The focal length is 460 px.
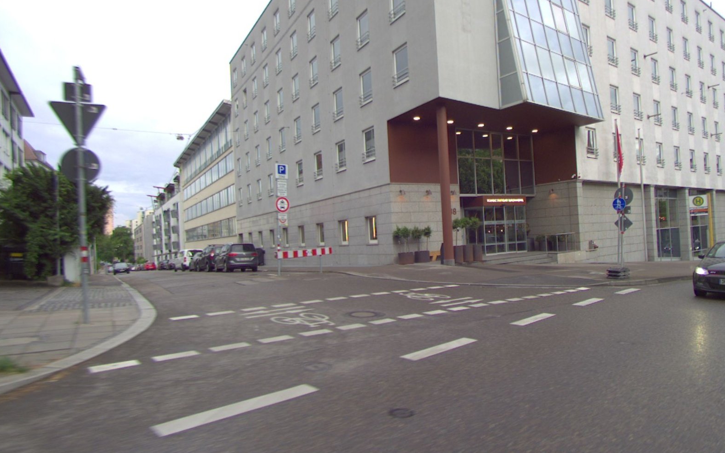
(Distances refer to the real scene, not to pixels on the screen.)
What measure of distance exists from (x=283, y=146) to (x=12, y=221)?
1812 centimetres

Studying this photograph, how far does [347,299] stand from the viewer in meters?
10.5

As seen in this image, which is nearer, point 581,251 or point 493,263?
point 493,263

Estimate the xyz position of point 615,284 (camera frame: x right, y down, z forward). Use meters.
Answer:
(7.53, 1.65, 13.46)

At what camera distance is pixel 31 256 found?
695 inches

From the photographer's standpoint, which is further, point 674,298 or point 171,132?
point 171,132

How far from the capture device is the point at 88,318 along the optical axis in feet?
27.0

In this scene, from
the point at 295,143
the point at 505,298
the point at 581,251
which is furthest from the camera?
the point at 295,143

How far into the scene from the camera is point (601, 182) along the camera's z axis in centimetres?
2628

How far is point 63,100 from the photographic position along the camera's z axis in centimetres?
788

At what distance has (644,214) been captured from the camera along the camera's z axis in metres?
29.5

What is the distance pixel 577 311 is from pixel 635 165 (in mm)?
23642

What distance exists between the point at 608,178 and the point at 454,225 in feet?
40.7

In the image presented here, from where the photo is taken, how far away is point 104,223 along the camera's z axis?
2123 cm

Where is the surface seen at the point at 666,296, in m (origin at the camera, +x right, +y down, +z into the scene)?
(7.42, 1.64, 10.98)

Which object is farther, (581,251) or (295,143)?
(295,143)

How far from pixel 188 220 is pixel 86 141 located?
6777 cm

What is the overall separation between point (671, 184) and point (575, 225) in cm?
1416

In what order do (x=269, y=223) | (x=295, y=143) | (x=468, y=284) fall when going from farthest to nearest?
(x=269, y=223), (x=295, y=143), (x=468, y=284)

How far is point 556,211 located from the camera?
25.0m

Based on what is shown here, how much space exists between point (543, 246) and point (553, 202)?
242 centimetres

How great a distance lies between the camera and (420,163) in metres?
21.9

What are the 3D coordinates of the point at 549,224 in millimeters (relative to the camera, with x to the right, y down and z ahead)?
(10892, -104, 26315)
